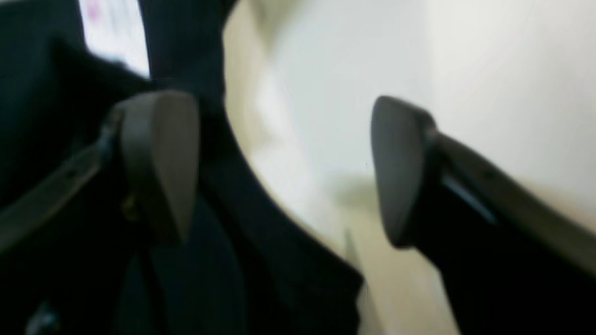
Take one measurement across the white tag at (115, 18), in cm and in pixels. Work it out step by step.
Physical size: about 2.7 cm
Edge pixels: (83, 24), (140, 14)
Size in pixels = sqrt((140 - 83)^2 + (24 - 14)^2) = 58 px
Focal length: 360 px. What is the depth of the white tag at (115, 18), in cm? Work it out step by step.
Depth = focal length * physical size / size in pixels = 360 * 2.7 / 58 = 16.8 cm
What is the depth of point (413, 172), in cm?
8.7
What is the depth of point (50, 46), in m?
0.159
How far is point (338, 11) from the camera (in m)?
0.193
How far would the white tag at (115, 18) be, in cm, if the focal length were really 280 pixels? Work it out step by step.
Depth = focal length * physical size / size in pixels = 280 * 2.7 / 58 = 13.0 cm
